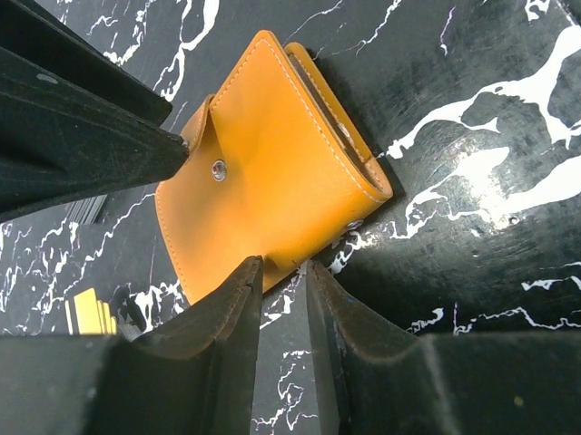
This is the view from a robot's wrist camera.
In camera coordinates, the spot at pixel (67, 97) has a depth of 10 cm.
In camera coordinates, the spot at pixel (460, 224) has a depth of 12 cm.
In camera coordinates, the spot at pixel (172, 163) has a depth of 13 cm.
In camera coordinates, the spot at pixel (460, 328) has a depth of 12 cm.
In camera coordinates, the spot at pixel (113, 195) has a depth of 26 cm.
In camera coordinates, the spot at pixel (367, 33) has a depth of 14 cm.
